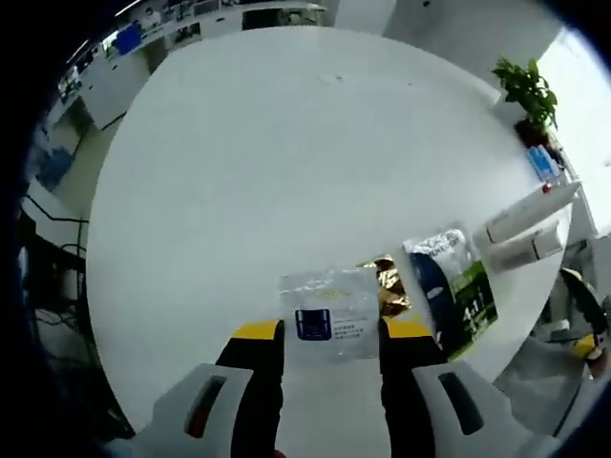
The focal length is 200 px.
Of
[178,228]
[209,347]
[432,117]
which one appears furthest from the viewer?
[432,117]

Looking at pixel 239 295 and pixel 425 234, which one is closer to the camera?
pixel 239 295

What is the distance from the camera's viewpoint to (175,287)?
152mm

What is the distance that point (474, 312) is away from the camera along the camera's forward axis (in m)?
0.186

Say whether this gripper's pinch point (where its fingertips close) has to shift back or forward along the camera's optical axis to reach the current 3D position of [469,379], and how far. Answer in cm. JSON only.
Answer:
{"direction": "back", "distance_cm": 8.0}

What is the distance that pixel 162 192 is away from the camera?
0.179 m

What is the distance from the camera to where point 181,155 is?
199mm

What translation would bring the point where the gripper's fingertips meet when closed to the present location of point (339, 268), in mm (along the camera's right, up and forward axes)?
(16, 19, 60)

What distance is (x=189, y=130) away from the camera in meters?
0.214

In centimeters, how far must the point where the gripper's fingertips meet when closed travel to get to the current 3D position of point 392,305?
9.0

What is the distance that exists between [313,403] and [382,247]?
0.553 feet

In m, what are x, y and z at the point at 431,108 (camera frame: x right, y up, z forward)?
(0.232, 0.274, 0.329)

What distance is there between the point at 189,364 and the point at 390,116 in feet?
1.396

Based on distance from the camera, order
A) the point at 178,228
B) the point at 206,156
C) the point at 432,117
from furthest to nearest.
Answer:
the point at 432,117, the point at 206,156, the point at 178,228

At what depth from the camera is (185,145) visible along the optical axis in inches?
8.06

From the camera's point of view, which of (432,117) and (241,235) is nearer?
(241,235)

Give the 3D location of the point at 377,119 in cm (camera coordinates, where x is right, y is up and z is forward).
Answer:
(8.2, 17.9, 27.0)

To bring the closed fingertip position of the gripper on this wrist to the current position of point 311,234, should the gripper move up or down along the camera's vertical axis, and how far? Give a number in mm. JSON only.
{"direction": "up", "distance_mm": 51}

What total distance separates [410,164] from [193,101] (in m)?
0.370

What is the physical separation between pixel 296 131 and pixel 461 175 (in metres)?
0.264

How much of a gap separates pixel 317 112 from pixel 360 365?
318 millimetres

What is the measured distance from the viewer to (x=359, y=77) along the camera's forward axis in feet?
1.047

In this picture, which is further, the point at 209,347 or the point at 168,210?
the point at 168,210

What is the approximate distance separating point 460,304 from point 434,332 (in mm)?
48

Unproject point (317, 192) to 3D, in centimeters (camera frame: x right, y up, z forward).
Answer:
(-0.8, 4.4, 20.8)

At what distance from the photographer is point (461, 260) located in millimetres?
206

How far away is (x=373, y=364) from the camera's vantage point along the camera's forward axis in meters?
0.158
